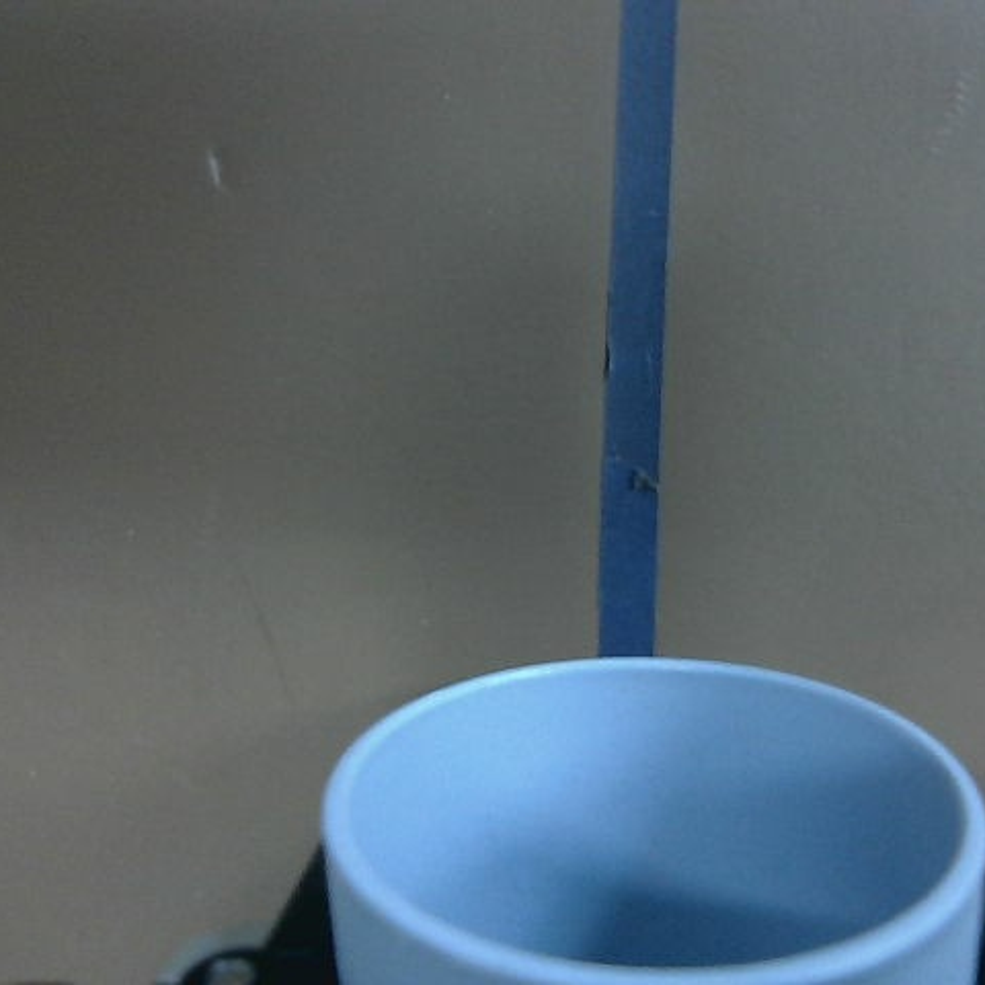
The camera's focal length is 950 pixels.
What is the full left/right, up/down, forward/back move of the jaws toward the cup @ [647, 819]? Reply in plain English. The fingertips need to go 2 mm right, 12 mm up and 20 mm back.
